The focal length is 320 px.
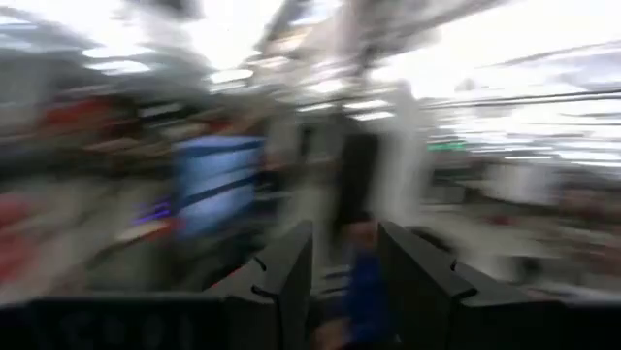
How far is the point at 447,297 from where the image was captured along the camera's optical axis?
0.200ft

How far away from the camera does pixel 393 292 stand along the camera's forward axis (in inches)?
3.52

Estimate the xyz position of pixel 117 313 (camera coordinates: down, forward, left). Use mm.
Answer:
(15, 35, 22)

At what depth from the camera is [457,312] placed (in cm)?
5.8

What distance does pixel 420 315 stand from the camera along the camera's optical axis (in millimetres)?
73

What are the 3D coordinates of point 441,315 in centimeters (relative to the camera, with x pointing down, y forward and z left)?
(2.8, 6.4, -2.6)

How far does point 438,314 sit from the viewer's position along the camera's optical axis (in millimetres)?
65

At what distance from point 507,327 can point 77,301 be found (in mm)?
57

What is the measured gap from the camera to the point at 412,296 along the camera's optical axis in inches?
3.03

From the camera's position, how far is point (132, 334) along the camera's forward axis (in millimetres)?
36

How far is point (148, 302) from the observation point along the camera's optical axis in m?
0.04

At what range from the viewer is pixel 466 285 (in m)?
0.06

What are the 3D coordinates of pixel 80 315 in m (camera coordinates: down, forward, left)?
(0.016, 0.035, 0.026)
